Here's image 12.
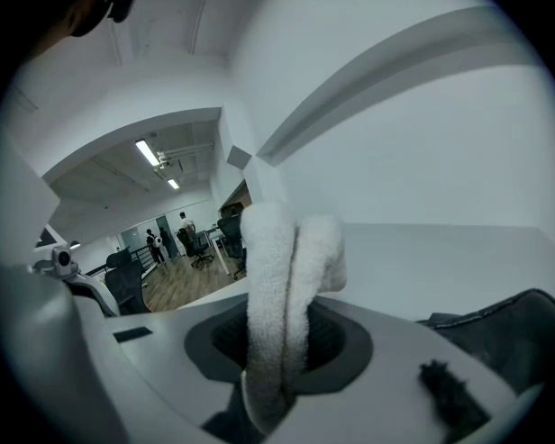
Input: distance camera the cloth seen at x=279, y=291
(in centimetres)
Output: approx. 7.3cm
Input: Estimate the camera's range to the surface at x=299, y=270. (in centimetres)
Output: approx. 8.2cm
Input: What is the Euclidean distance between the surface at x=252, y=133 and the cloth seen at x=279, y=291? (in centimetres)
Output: approx. 138.5cm
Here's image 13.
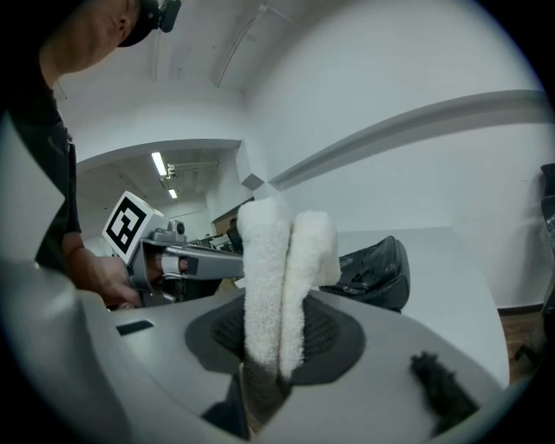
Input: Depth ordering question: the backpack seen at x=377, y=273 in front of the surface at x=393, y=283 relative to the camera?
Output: no
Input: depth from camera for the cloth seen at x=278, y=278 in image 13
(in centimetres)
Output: approx. 7.6cm
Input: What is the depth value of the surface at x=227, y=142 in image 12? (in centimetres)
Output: approx. 124.8cm
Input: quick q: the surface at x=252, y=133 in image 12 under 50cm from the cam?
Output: no
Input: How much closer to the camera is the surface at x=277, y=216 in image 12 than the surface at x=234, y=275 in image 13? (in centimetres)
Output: 5.4cm
